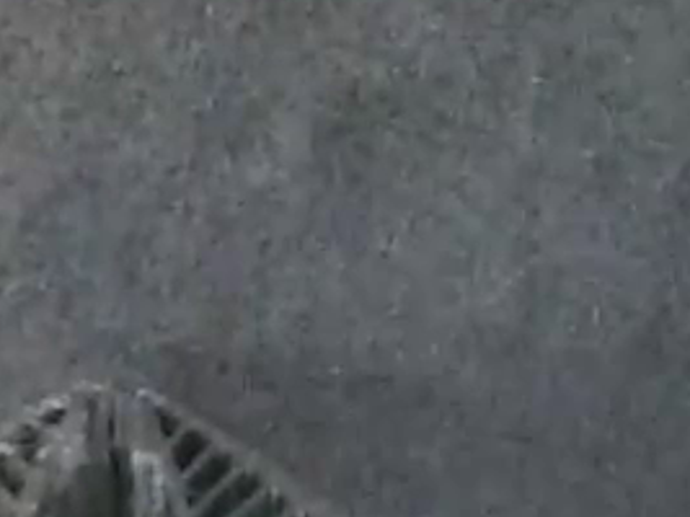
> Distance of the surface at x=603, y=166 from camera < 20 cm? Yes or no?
Yes.
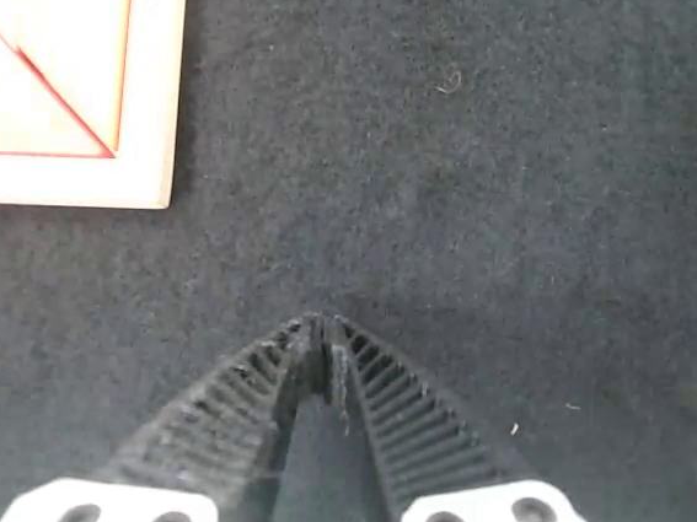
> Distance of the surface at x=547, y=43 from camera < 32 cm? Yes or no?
Yes.
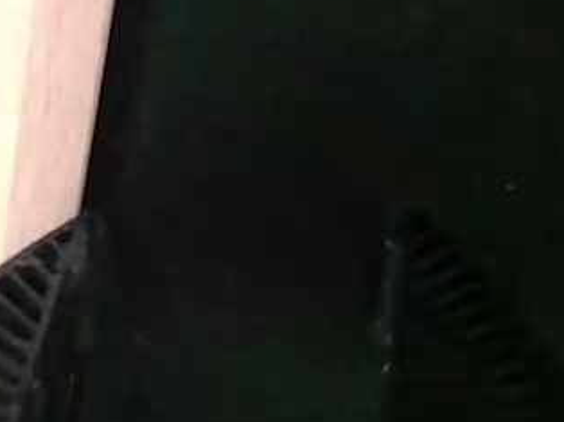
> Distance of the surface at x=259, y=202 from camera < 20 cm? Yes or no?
Yes.
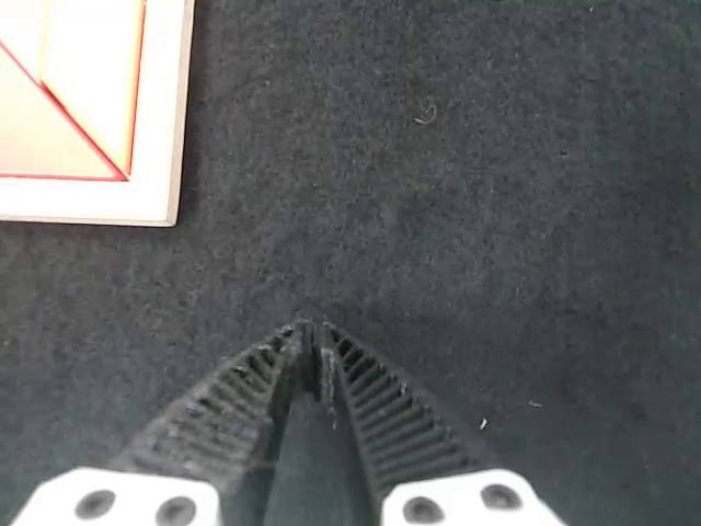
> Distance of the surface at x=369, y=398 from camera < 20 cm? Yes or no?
Yes.
